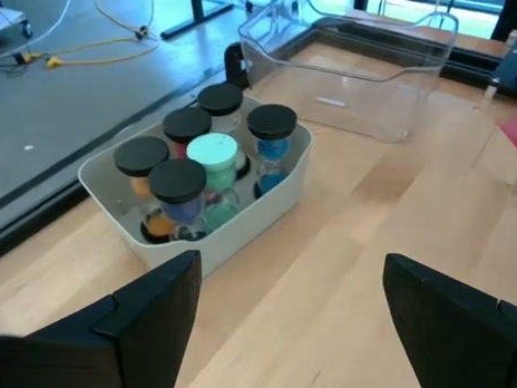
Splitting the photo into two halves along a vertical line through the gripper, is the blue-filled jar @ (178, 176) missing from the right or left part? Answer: right
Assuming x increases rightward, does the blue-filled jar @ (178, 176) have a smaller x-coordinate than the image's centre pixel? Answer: yes
